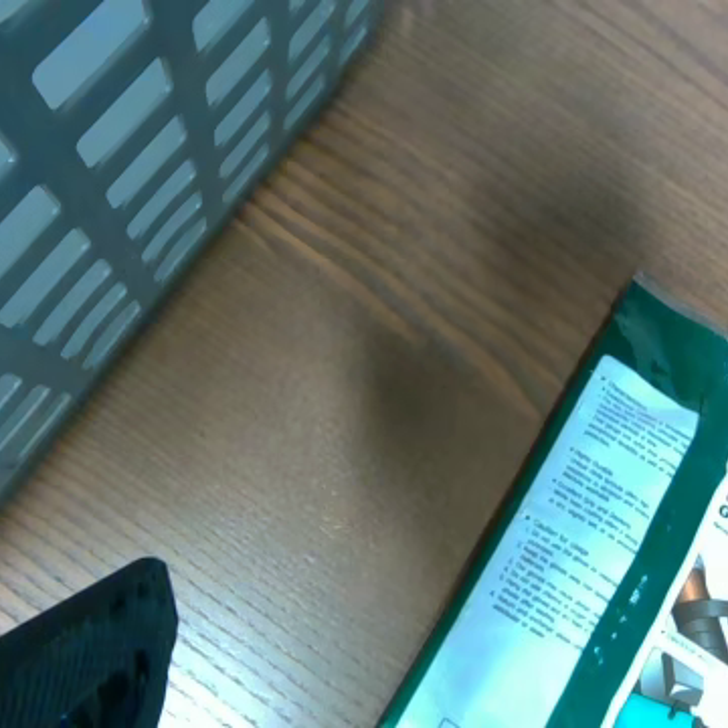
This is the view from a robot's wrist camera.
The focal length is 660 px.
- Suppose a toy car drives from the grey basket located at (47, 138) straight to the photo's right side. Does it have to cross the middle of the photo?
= yes
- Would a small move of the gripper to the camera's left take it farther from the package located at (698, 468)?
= yes
